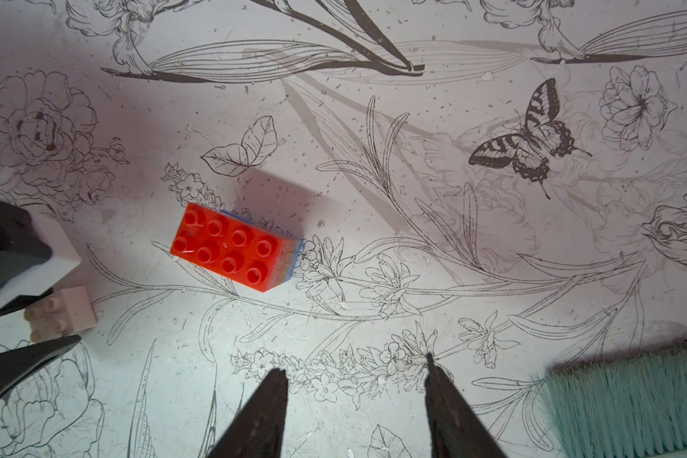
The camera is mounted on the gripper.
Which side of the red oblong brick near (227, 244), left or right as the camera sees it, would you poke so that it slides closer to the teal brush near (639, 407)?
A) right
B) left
B)
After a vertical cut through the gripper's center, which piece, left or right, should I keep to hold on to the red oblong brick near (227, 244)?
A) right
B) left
B)
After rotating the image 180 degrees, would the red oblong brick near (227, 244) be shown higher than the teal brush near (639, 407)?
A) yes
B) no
B)
